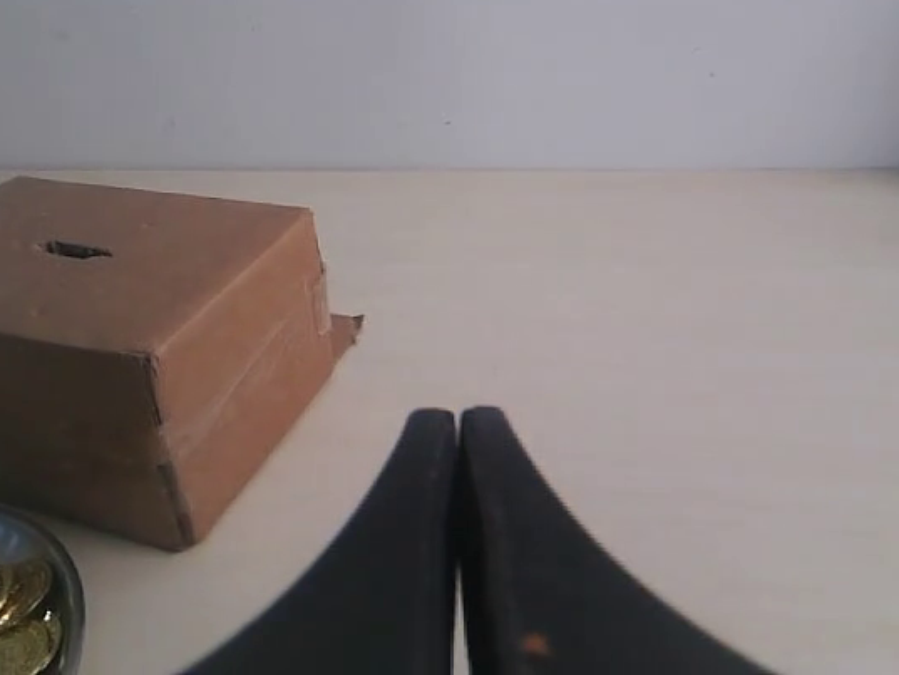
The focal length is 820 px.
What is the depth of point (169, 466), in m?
0.35
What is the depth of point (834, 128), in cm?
67.3
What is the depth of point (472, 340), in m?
0.51
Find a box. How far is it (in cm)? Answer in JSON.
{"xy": [121, 344], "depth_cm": 32.9}
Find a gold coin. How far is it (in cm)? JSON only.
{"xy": [20, 650], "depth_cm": 32.6}
